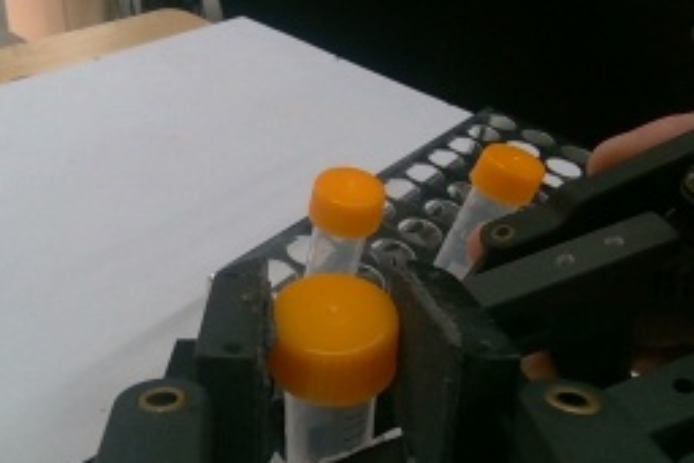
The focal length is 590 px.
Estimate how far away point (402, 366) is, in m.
0.09
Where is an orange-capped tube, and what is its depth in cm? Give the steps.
Position in the image: (345, 204)
Endpoints: (311, 220), (379, 225)
Size in pixels = √((379 - 311)² + (225 - 220)²) = 68 px
Actual size ≈ 1.9 cm
Depth = focal length · actual size / size in pixels = 590 · 1.9 / 68 = 16.5 cm
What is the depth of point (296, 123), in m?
0.47
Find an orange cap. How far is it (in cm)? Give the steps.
Position in the image: (334, 312)
Endpoints: (333, 274), (333, 404)
Size in pixels = 404 - 274 = 130 px
Actual size ≈ 2.2 cm
Depth = focal length · actual size / size in pixels = 590 · 2.2 / 130 = 10.0 cm
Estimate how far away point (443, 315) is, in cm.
8.3
